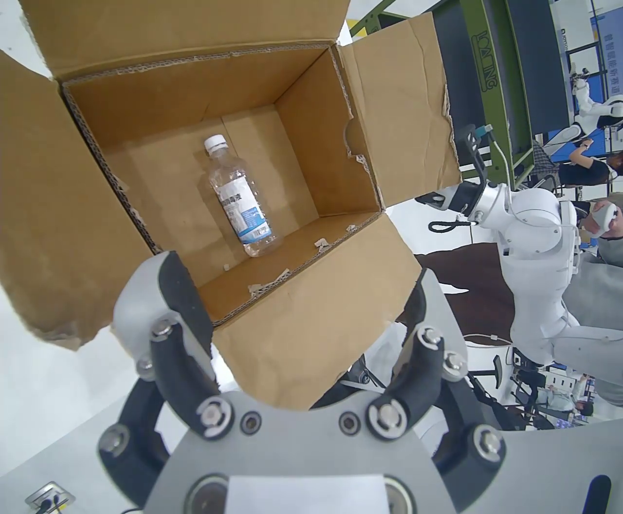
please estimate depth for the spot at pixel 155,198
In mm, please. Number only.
316
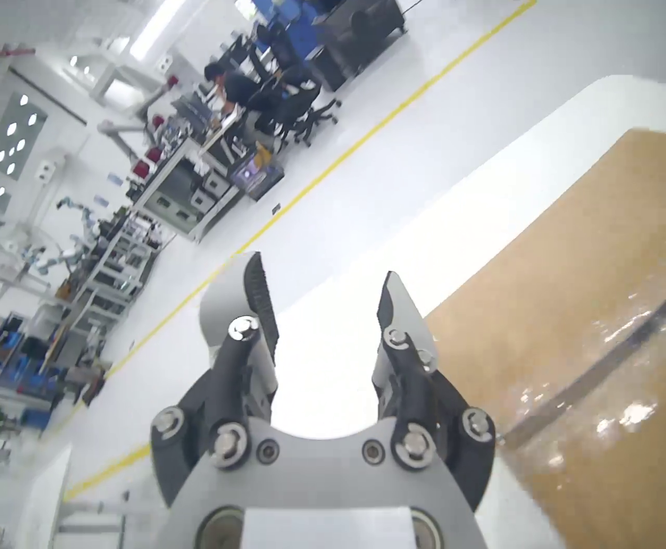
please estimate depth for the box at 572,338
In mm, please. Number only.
180
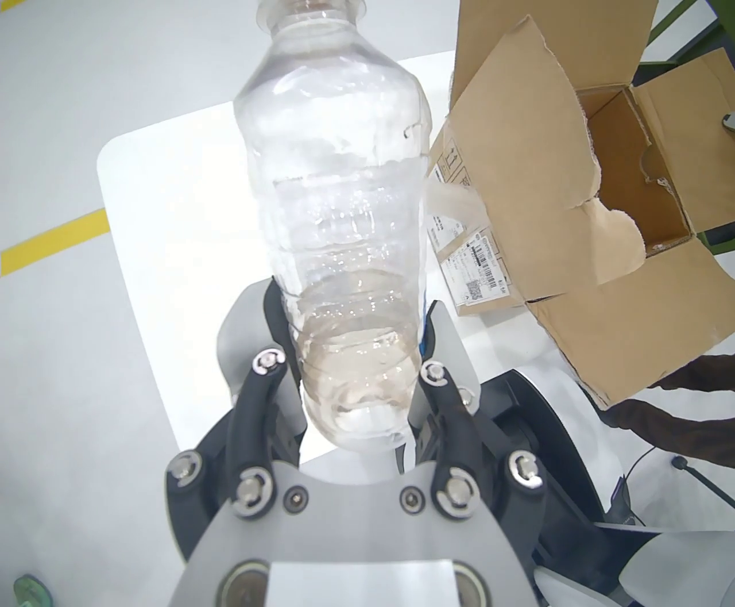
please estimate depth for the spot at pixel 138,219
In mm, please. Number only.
416
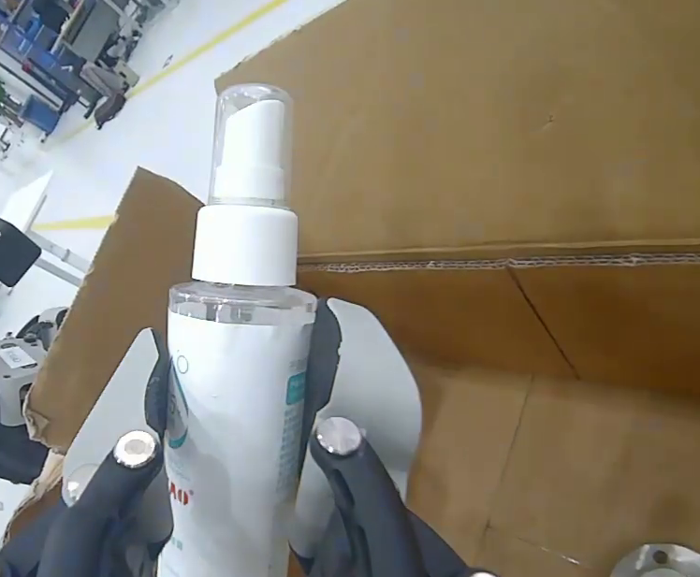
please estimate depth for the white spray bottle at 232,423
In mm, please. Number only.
107
